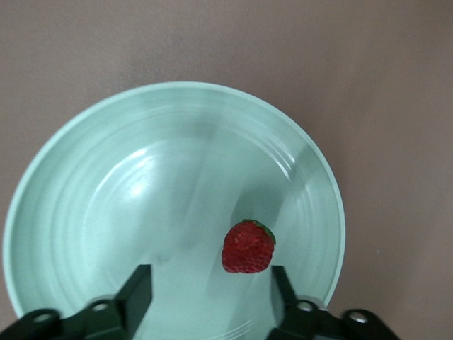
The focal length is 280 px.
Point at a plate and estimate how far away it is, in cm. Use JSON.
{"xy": [105, 176], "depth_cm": 16.6}
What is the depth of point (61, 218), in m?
0.162
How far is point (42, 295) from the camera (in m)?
0.159
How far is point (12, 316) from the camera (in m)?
0.173
